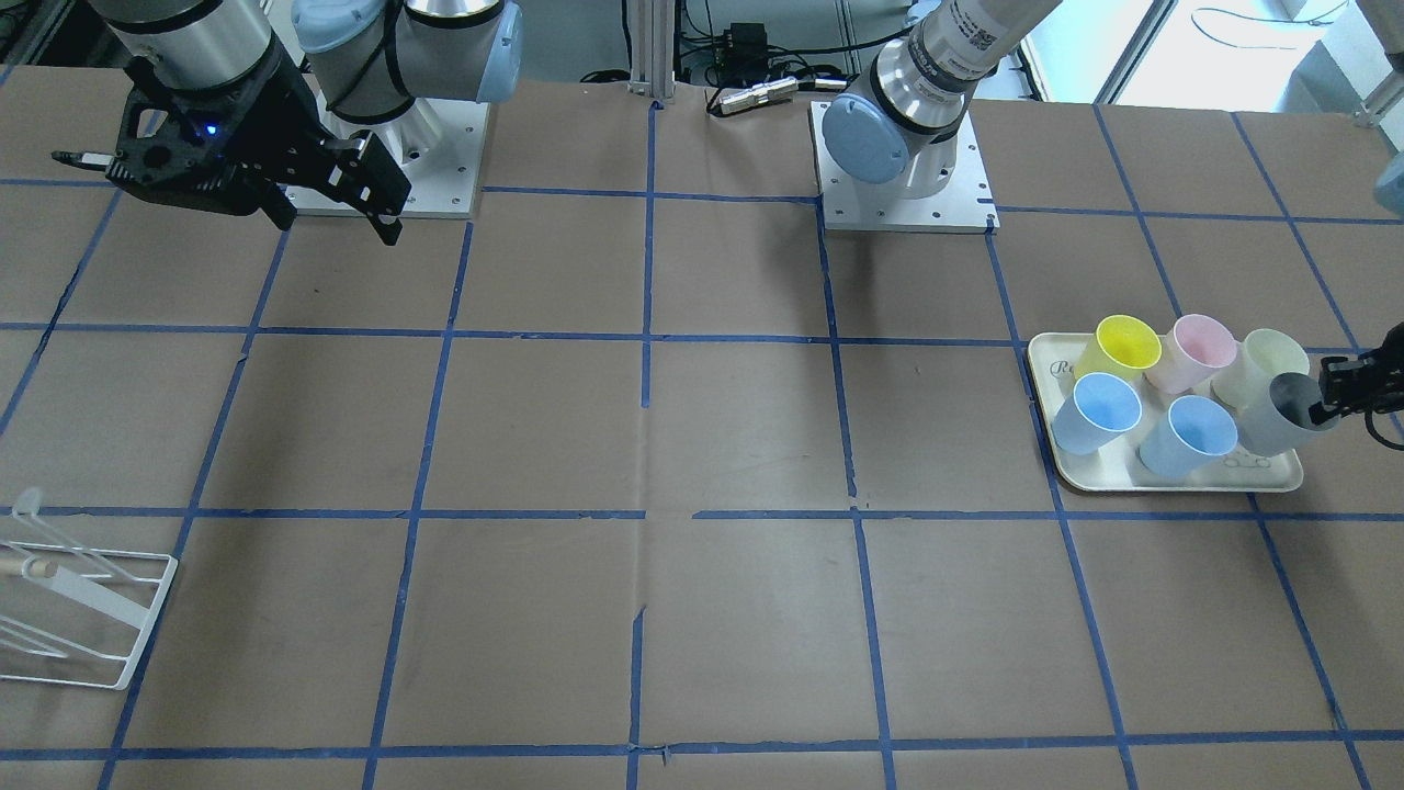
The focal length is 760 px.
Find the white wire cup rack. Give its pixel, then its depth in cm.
(70, 613), 76.9 cm
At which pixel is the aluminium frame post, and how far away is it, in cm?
(653, 74), 116.0 cm
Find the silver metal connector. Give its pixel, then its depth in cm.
(762, 92), 118.2 cm
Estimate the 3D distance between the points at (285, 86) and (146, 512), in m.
0.603
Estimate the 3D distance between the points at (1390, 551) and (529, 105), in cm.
125.4
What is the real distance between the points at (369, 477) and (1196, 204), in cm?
120.2
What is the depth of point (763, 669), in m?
0.773
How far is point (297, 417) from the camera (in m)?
0.895
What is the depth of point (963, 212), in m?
1.089
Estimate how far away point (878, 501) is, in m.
0.870
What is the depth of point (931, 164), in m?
1.062
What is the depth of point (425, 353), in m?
0.943
